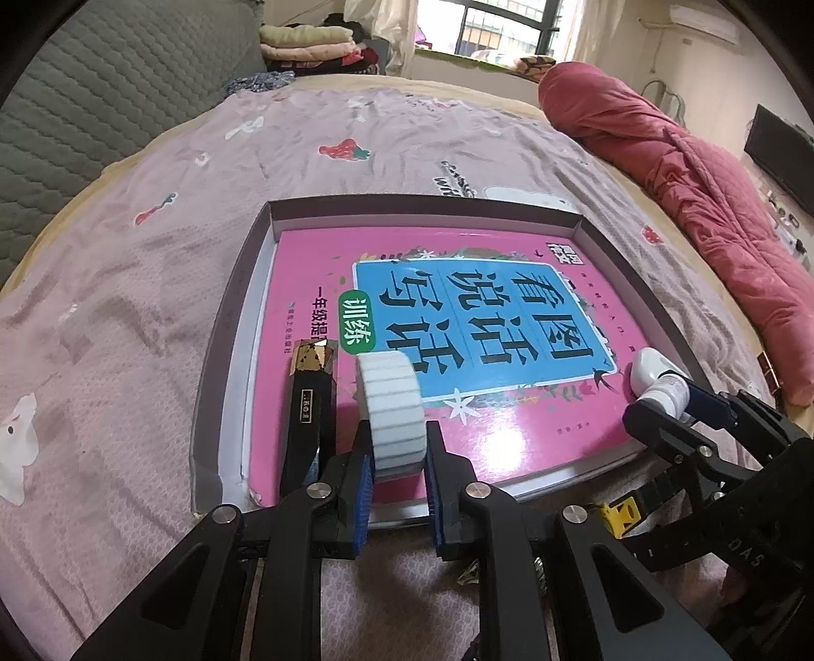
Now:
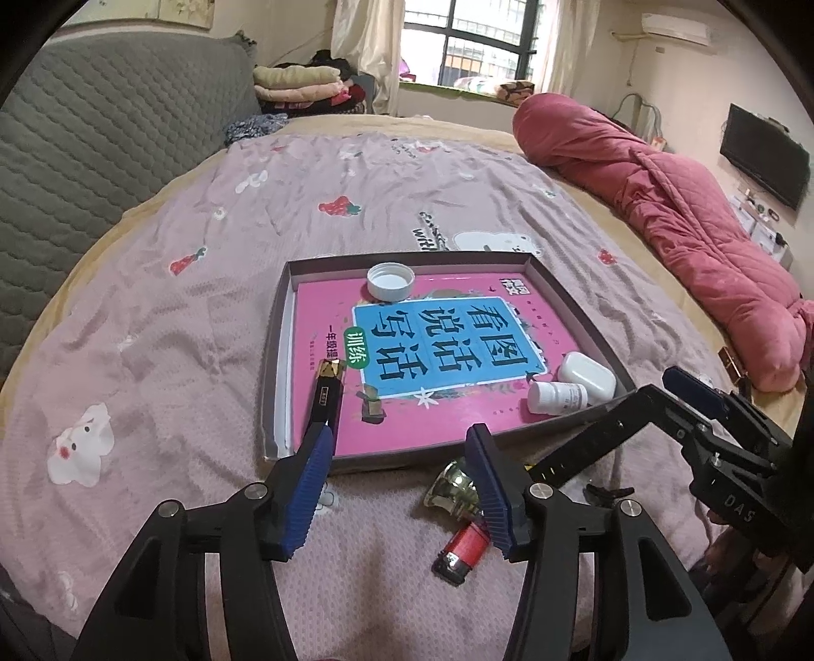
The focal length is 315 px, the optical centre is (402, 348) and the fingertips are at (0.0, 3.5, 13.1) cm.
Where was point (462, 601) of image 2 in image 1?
out of view
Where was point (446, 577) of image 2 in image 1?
out of view
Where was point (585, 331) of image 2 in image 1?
[654, 317]
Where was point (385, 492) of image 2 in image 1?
[396, 557]
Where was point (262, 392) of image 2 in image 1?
[200, 390]
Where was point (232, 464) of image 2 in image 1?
[161, 503]
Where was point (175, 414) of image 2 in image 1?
[100, 415]
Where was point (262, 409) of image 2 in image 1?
[196, 419]
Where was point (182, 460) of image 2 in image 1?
[102, 487]
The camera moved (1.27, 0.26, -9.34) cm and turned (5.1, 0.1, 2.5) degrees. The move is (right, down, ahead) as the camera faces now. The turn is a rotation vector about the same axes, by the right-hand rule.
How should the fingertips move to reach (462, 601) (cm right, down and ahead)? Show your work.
Match in image 1: out of view, so can't triangulate
Depth ≈ 14.7 cm
Right of the camera ≈ 3.8 cm
Down from the camera ≈ 15.8 cm
Offset = (right, down, depth) - fingertips = (3.8, 15.8, 14.7) - (0.0, 3.5, 13.1) = (3.8, 12.3, 1.6) cm
Would the fingertips close on that exact spot? no
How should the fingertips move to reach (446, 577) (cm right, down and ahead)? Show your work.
Match in image 1: out of view, so can't triangulate
Depth ≈ 15.9 cm
Right of the camera ≈ 2.8 cm
Down from the camera ≈ 14.5 cm
Offset = (right, down, depth) - fingertips = (2.8, 14.5, 15.9) - (0.0, 3.5, 13.1) = (2.8, 11.0, 2.8) cm
Would the fingertips close on that exact spot? no
